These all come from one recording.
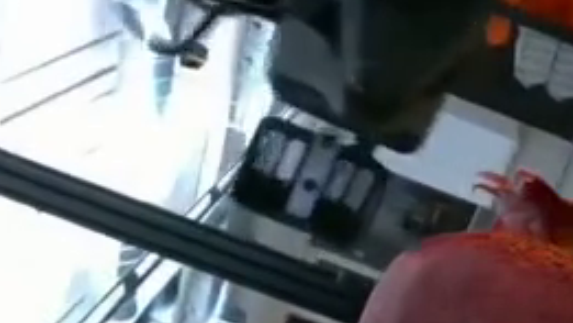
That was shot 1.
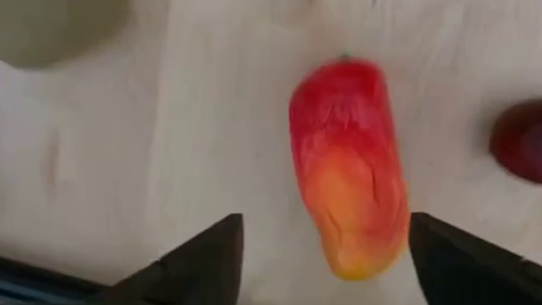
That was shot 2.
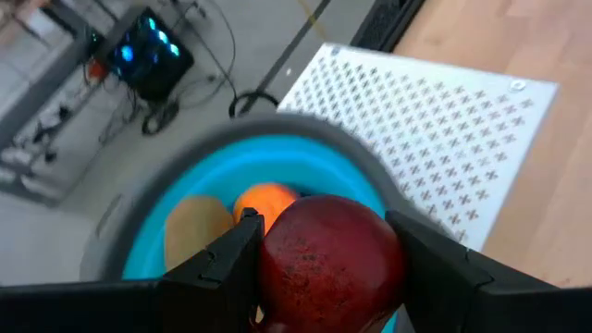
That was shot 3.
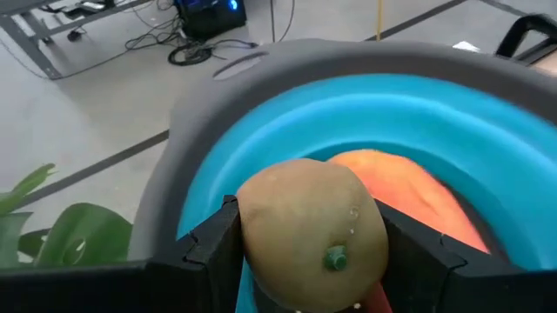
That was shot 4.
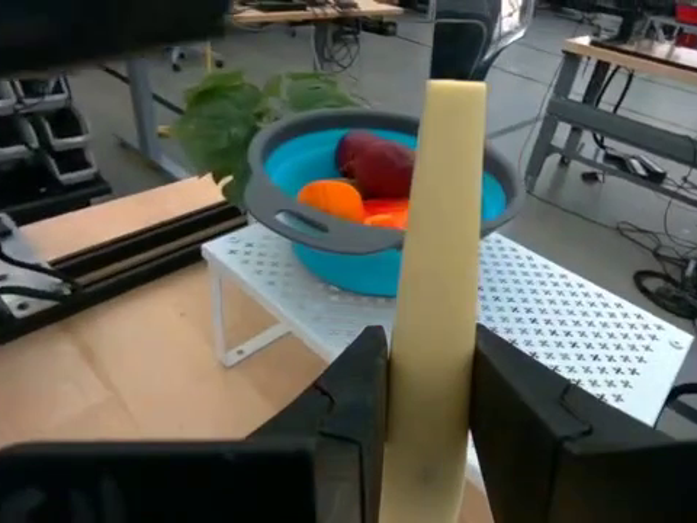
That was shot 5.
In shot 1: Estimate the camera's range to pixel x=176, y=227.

2 feet

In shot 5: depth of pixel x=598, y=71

9 feet

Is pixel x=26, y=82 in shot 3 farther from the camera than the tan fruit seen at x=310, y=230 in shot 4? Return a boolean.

true

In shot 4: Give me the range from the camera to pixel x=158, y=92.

6 feet

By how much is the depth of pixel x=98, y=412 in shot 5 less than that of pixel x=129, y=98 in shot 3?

7 feet

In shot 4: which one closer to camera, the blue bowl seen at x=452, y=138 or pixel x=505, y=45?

the blue bowl seen at x=452, y=138

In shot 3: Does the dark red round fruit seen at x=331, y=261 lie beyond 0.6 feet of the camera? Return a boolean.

false

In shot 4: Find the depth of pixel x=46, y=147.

6 feet

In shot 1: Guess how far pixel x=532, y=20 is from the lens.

8 feet

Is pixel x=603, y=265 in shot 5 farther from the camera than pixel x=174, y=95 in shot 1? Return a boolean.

false

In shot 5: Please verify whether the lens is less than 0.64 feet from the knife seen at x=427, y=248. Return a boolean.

true

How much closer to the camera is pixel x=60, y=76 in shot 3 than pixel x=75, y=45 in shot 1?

7 feet

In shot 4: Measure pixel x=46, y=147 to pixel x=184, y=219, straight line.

7 feet

